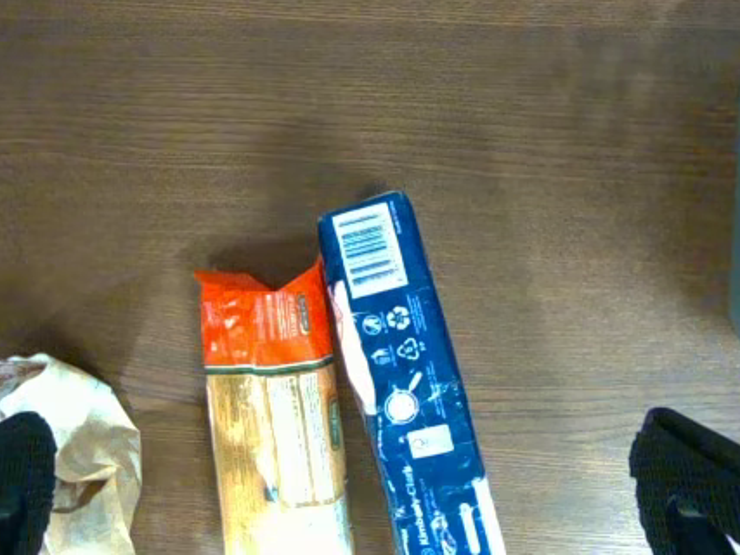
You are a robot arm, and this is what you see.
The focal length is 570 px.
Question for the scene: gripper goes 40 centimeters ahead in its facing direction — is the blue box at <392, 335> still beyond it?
No
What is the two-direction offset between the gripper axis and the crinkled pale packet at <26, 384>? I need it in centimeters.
To center the crinkled pale packet at <26, 384> on the tool axis, the gripper moves 19.7 centimeters left and 14.7 centimeters down.
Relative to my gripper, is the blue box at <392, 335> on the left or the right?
From what I can see, right.
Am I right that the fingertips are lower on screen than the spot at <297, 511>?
No.
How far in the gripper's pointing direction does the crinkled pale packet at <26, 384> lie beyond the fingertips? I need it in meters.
Estimated 0.188 meters.
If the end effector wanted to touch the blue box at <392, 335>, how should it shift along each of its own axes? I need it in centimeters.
The hand-frame displacement from the fingertips to the blue box at <392, 335> is 1.7 centimeters right, 10.1 centimeters down and 17.5 centimeters forward.
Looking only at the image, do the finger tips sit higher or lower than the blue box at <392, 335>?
The finger tips are lower in the image.
